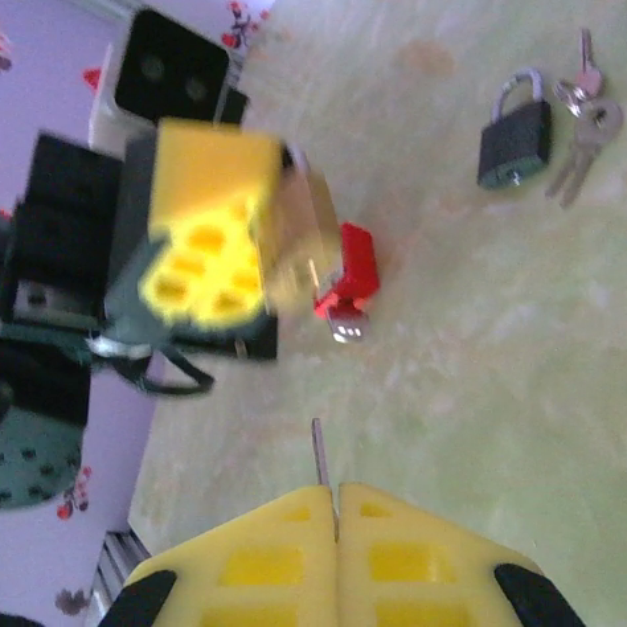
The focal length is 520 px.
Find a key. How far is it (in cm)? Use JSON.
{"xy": [599, 123], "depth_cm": 18.9}
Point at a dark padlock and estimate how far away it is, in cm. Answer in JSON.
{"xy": [516, 138], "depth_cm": 21.0}
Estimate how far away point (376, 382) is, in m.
0.266
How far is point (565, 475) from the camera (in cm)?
16.5
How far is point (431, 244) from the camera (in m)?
0.258
